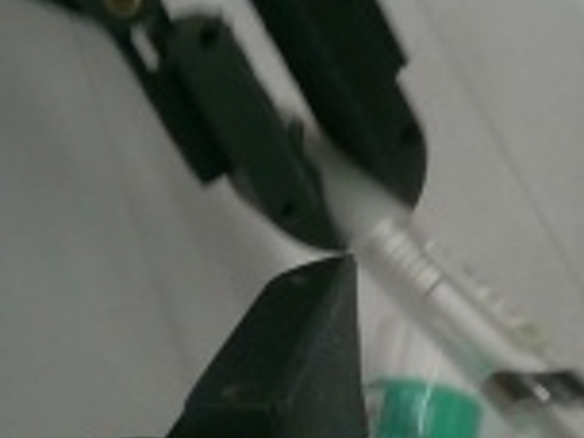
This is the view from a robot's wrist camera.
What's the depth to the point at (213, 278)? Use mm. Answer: I'd say 203 millimeters.
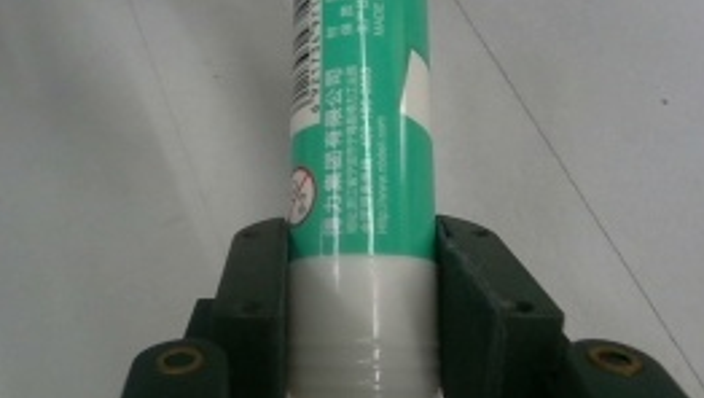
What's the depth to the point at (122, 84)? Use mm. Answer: I'd say 176 millimeters.
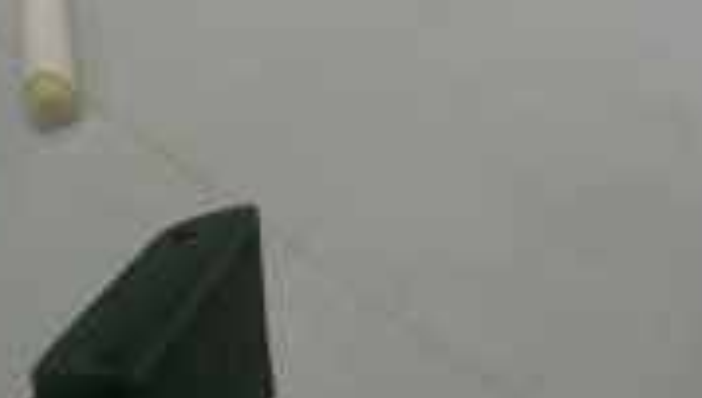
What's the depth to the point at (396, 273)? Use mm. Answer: I'd say 183 millimeters.
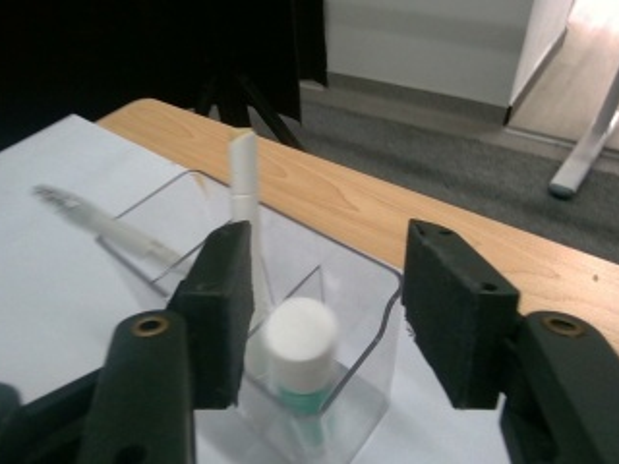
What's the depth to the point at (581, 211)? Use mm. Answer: I'd say 1185 millimeters.
